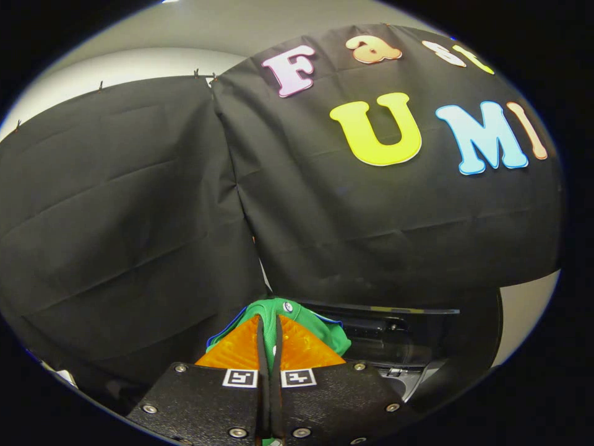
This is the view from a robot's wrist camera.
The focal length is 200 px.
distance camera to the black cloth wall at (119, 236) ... 468 mm
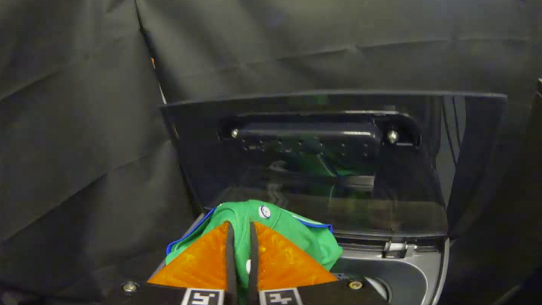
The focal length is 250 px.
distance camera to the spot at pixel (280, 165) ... 274 mm
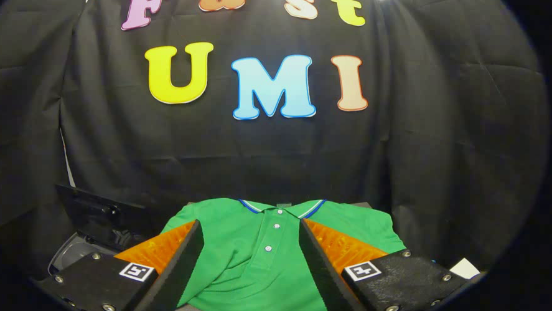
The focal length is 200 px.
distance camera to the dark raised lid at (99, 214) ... 332 mm
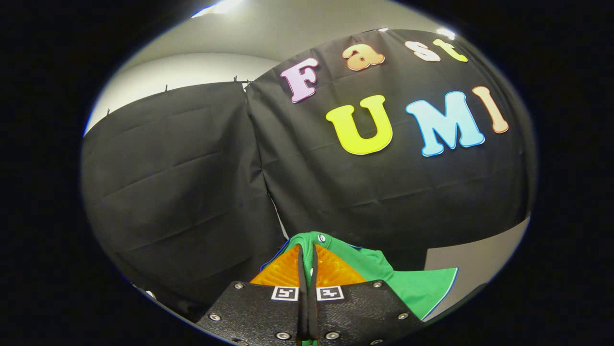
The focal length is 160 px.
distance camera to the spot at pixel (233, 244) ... 728 mm
